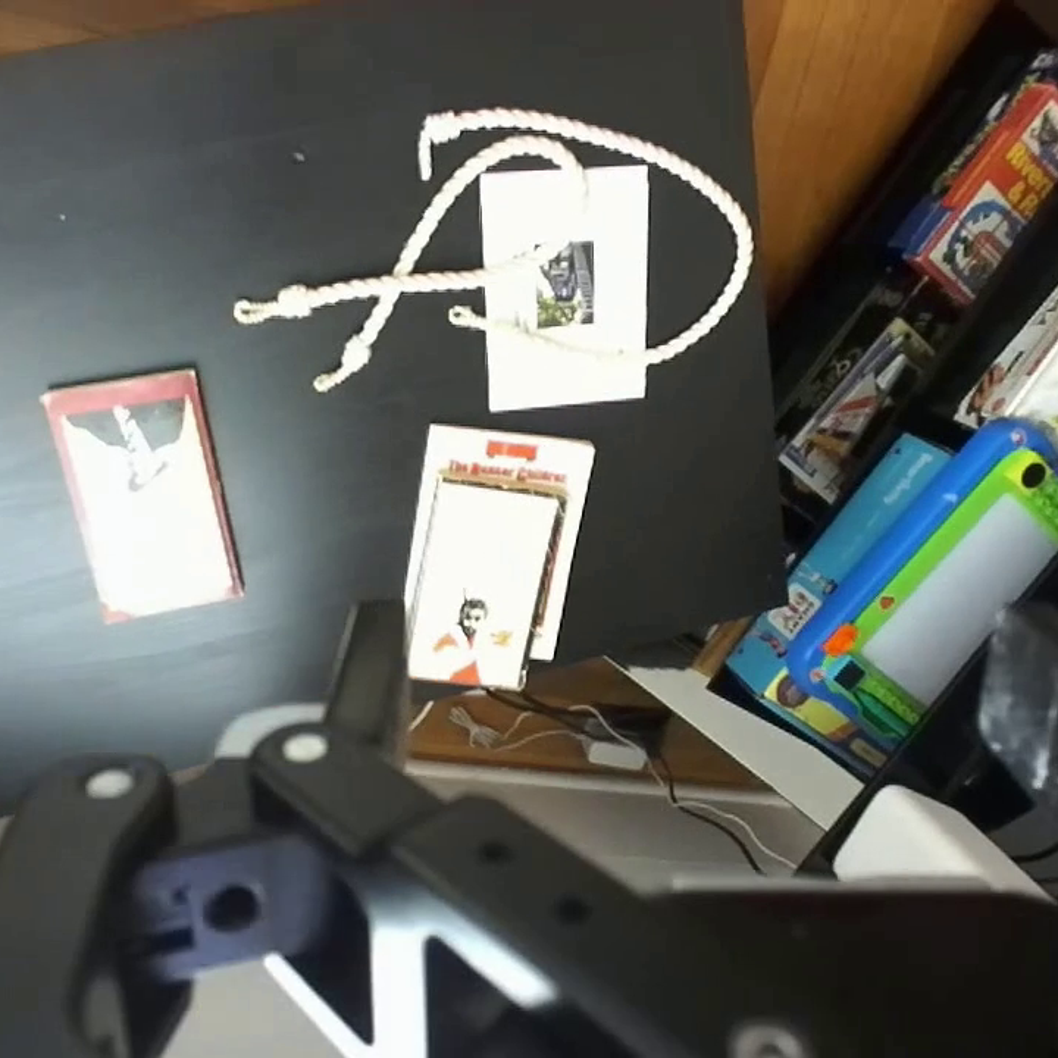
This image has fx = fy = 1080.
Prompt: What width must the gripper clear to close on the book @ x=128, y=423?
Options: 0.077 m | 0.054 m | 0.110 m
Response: 0.110 m

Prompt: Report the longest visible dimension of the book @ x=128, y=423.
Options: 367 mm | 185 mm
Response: 185 mm

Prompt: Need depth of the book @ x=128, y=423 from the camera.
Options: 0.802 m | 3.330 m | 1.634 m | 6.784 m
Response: 0.802 m

